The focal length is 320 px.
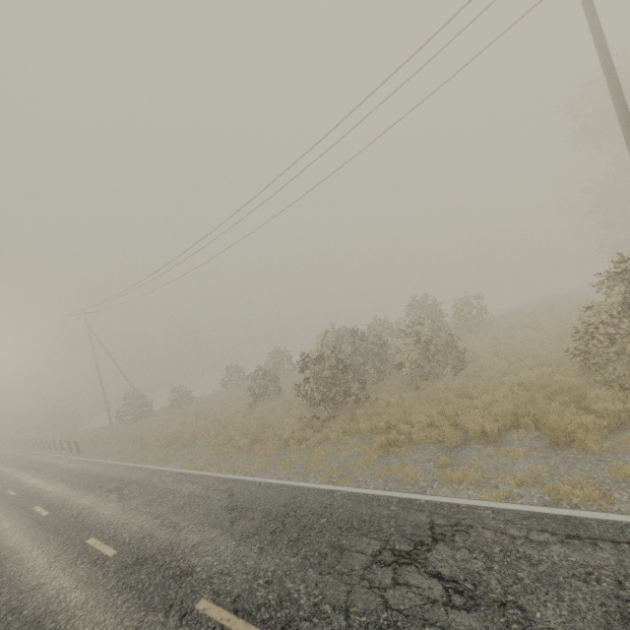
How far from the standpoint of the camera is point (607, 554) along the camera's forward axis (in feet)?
14.3

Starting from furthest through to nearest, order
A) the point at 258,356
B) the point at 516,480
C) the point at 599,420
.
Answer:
1. the point at 258,356
2. the point at 599,420
3. the point at 516,480

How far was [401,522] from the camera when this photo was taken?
6.18m

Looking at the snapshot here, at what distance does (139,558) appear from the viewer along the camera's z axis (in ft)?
25.0

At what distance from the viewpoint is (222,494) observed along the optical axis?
9641 millimetres

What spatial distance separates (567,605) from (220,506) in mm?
7892

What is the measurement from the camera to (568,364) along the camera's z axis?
1115cm

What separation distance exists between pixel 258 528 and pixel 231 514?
1335mm

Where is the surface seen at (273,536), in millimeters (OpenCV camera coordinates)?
(-914, 4850, 6883)

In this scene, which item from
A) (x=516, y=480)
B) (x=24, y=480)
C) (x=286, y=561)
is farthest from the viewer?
(x=24, y=480)

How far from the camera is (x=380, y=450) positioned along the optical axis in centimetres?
956

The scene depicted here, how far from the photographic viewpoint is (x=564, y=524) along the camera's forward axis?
5066 mm

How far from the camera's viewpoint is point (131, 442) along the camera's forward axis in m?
22.0

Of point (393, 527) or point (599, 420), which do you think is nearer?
point (393, 527)

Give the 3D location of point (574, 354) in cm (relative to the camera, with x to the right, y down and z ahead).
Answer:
(789, 121, 958)

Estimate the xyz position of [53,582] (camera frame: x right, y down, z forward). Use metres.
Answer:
(-6.46, 6.61, 7.79)

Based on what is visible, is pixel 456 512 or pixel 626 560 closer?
pixel 626 560

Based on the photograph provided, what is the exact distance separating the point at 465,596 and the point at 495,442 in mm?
4703

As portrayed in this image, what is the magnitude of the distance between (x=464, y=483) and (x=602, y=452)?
2.85 meters

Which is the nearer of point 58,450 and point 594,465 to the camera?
point 594,465

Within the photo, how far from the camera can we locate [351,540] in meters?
6.06

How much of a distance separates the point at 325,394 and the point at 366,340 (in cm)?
458
